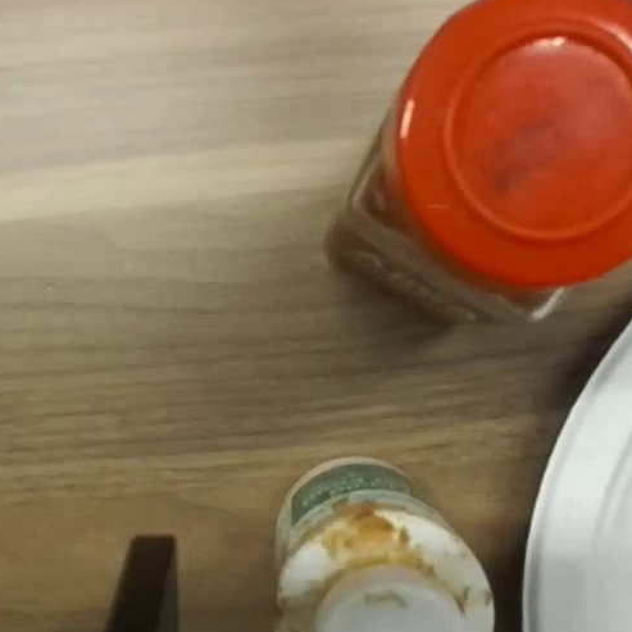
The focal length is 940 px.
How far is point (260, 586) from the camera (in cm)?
25.4
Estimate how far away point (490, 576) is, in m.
0.252
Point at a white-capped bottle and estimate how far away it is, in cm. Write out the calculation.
Position in the image: (382, 581)
Edge pixels: (278, 594), (492, 596)
Size in the image = √((492 - 278)² + (596 - 594)²) = 214 px
Real size ≈ 3.9 cm
Distance = focal length × real size / size in the image = 940 × 3.9 / 214 = 17.1 cm
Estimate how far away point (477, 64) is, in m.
0.132
